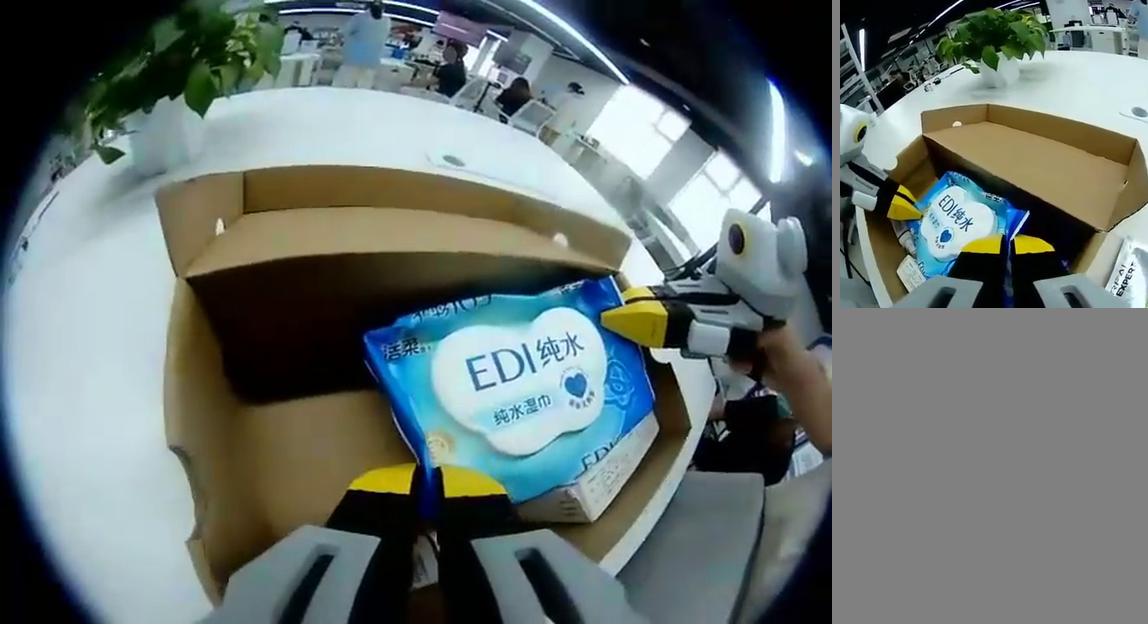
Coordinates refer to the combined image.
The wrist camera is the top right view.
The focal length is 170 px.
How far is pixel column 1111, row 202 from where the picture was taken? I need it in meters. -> 0.112
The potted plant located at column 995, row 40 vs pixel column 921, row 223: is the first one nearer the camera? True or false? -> False
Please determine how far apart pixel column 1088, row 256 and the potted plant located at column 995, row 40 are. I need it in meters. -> 0.540
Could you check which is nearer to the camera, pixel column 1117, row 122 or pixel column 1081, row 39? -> pixel column 1117, row 122
